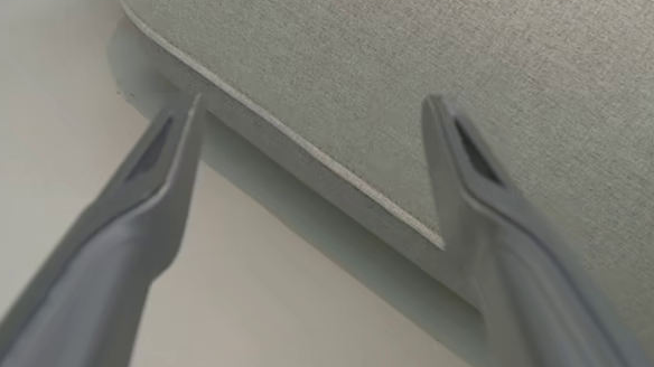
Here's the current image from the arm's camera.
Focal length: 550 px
### Is the spot at (317, 63) more remote from the camera than the spot at (25, 214)?
no

### From the camera's point of view, is the spot at (588, 218) more than 10 centimetres away?
yes

### What's the length of the vector from the spot at (588, 218) to the spot at (25, 214) (centimeters)?
Around 40.5 centimetres, point to point.

### Let me know whether the spot at (339, 217) is farther from the camera than 40 centimetres.
yes

### Is the camera more than 40 centimetres away from the spot at (220, 149)?
yes

### How much distance separates the camera from the spot at (272, 223) (centimeters)?
Roughly 51.0 centimetres from the viewpoint.

### How far away does the spot at (398, 111) sit from the point where this was shot (centimeters)?
Somewhere near 35.2 centimetres.

